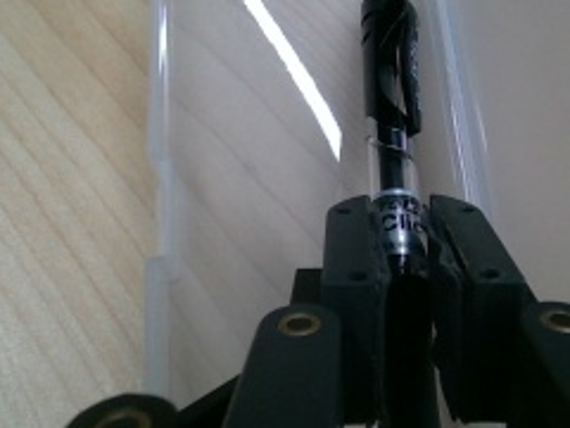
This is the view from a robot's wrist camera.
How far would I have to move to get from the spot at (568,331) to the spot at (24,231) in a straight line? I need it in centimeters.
11.3 cm
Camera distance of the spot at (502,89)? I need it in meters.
0.152 m
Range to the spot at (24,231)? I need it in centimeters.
12.5 cm
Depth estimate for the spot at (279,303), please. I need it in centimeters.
12.7 cm
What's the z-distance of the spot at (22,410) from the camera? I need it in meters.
0.115 m
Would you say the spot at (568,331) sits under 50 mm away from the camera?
No
